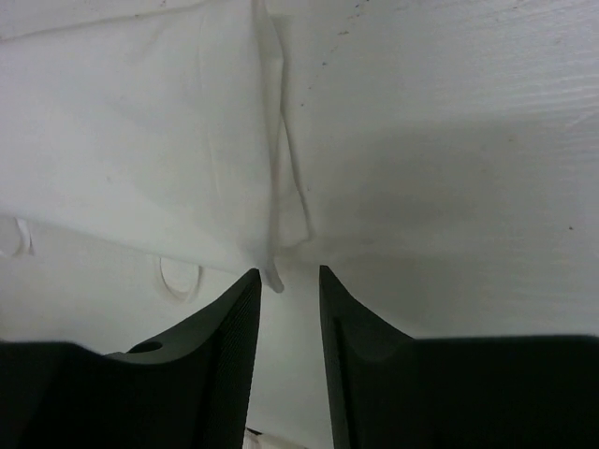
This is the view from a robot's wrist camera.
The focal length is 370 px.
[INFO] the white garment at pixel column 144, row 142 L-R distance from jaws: left 7.7 centimeters
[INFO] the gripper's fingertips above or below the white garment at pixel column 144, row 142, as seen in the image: below
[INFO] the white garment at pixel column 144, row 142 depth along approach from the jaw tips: 7.8 centimeters
